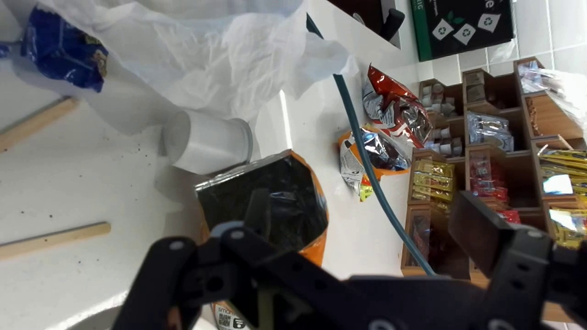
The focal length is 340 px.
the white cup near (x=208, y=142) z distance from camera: 213 mm
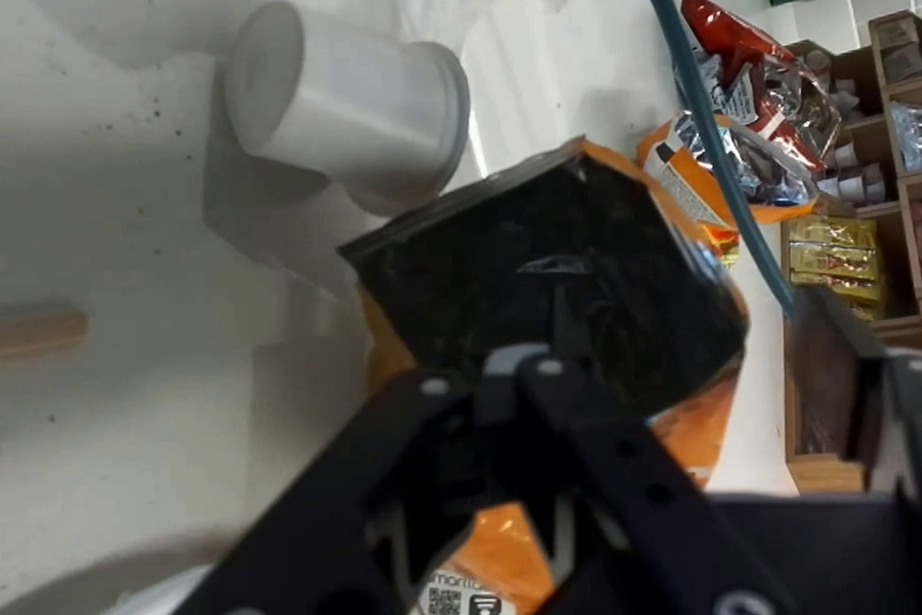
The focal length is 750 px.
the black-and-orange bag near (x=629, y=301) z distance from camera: 164 mm
